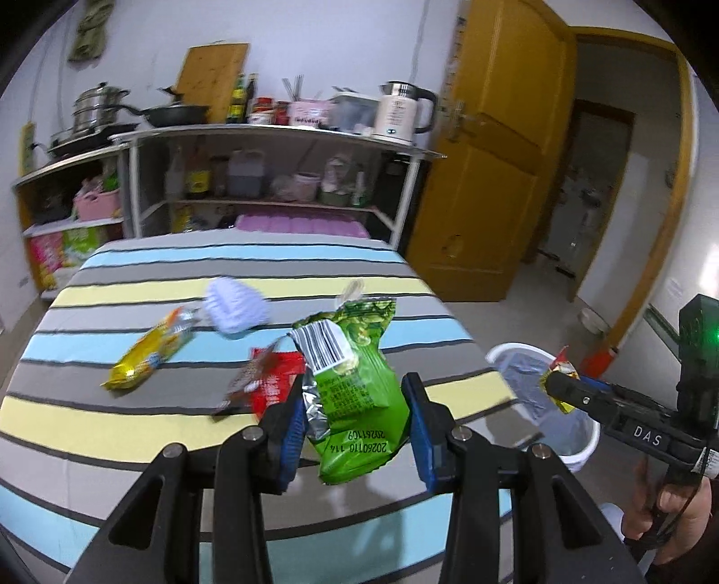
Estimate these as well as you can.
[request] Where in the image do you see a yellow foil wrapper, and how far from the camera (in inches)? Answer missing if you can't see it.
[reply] (148, 355), 7.4 in
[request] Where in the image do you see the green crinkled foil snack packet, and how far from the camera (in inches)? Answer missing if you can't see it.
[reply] (355, 395), 3.7 in
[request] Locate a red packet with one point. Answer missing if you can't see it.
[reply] (270, 387)
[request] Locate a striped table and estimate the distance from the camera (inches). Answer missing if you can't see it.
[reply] (135, 427), 5.9 in
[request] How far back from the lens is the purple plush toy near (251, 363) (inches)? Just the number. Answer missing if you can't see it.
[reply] missing
